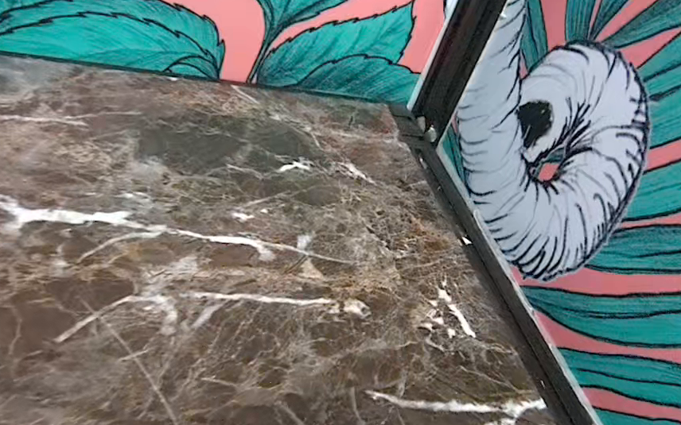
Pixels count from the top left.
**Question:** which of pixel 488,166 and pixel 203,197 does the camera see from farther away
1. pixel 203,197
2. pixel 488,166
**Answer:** 2. pixel 488,166

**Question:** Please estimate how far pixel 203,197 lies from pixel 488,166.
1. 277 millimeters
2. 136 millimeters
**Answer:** 1. 277 millimeters

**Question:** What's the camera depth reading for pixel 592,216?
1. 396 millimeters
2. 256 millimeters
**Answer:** 1. 396 millimeters

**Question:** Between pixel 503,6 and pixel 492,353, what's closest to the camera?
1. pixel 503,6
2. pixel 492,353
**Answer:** 2. pixel 492,353

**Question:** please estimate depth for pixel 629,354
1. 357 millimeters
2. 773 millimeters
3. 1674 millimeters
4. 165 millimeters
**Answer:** 1. 357 millimeters

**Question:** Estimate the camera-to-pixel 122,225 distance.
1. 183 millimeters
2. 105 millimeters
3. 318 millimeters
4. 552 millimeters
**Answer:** 3. 318 millimeters

